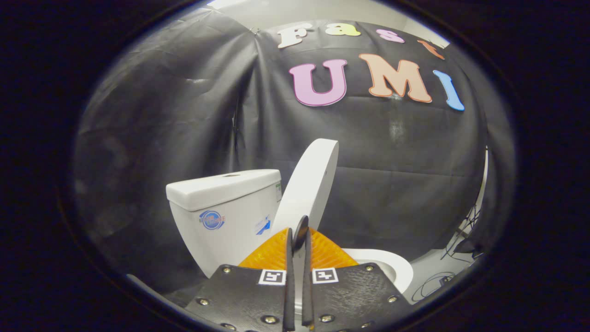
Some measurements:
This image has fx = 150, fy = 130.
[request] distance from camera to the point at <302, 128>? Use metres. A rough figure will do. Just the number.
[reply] 0.73
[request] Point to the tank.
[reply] <226, 209>
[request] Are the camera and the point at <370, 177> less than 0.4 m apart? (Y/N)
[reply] N.
